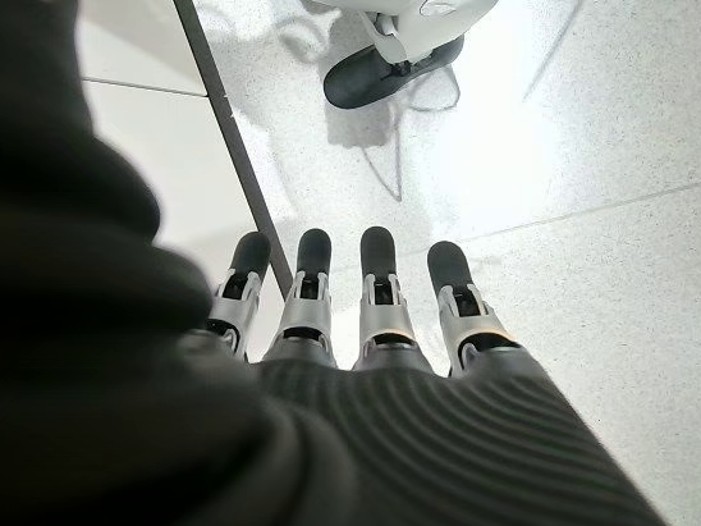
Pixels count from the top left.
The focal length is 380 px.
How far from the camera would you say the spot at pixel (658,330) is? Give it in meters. Maybe 0.530 m.
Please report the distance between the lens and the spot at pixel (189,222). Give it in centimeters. Depth: 40.4 cm.
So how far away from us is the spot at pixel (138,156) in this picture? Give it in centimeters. Looks like 35.5 cm.
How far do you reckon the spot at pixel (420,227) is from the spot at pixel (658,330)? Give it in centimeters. My estimate is 32.7 cm.
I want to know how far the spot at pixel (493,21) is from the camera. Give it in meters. That's 0.472 m.
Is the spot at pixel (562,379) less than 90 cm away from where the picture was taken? yes
